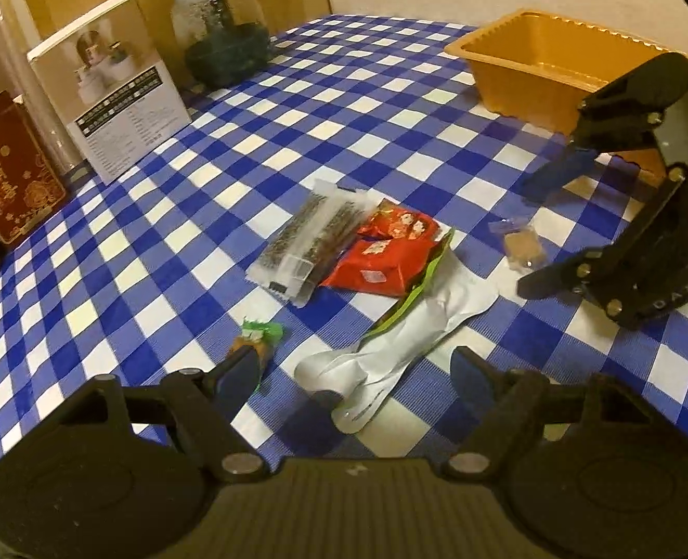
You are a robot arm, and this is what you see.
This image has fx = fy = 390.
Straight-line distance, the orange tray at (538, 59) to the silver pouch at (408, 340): 401 mm.
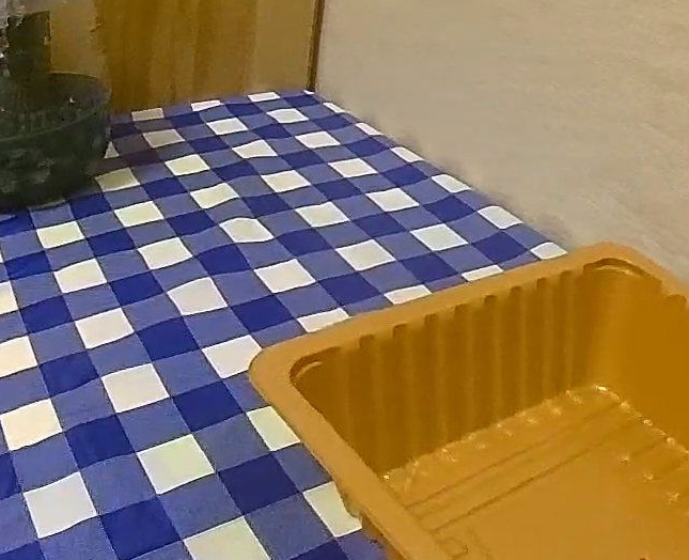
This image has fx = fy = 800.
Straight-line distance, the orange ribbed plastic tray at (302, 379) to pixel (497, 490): 100 mm.
